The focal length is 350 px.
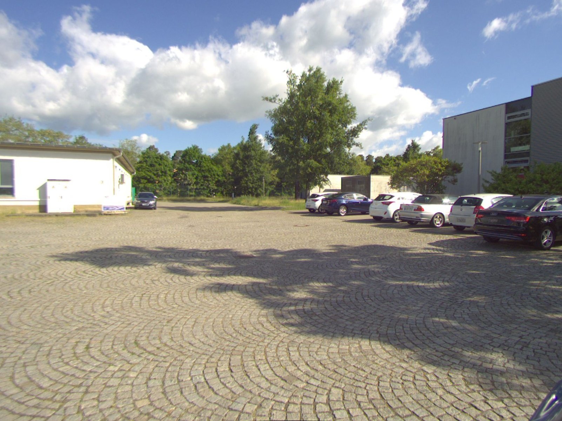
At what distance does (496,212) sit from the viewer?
31.4ft

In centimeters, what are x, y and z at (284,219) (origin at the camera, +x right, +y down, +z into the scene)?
(20, 49, 1966)

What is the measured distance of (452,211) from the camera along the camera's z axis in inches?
516

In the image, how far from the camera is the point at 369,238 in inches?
474

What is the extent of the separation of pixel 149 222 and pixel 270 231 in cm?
754

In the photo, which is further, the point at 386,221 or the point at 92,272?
the point at 386,221

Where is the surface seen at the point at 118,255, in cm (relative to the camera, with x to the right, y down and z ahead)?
(-409, 110, 899)

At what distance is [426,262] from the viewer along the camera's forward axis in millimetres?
7806

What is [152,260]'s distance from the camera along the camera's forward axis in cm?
851

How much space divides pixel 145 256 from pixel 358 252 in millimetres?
5600

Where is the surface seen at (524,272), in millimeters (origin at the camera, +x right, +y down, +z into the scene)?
(4727, 1164, 6609)

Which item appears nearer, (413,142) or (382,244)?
(382,244)

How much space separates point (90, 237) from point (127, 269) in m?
5.96

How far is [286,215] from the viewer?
22.3 metres

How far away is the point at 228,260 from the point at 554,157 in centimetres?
2422

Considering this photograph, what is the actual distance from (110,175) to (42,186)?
3901mm

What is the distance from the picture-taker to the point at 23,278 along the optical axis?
6561mm

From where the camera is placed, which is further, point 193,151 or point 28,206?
point 193,151

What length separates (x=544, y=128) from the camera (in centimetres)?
2298

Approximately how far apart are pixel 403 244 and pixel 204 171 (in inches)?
2663

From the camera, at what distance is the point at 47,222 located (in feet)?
56.7

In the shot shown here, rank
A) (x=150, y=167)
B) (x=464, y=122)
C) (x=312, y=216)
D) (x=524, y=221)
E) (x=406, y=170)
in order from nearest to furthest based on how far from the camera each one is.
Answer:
1. (x=524, y=221)
2. (x=312, y=216)
3. (x=406, y=170)
4. (x=464, y=122)
5. (x=150, y=167)

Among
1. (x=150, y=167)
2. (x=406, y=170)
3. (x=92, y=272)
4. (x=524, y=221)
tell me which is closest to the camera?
(x=92, y=272)
